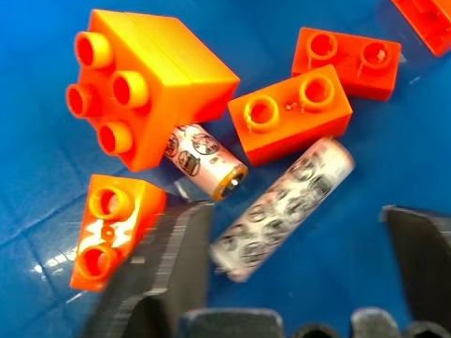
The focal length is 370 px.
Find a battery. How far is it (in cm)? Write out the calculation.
Position in the image: (313, 176)
Opposite edges: (220, 271), (342, 146)
Span in the image = √((342 − 220)² + (271 − 146)²) = 175 px
Actual span ≈ 5.1 cm
Distance = focal length × actual span ÷ span in the image = 370 × 5.1 ÷ 175 = 10.8 cm
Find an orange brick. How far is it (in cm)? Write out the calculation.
Position in the image: (282, 118)
Opposite edges: (238, 135), (345, 95)
Span in the image = √((345 − 238)² + (135 − 95)²) = 114 px
Actual span ≈ 3.2 cm
Distance = focal length × actual span ÷ span in the image = 370 × 3.2 ÷ 114 = 10.4 cm
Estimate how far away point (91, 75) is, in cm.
10.0
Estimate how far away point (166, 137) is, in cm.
10.6
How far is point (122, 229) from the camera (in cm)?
9.8
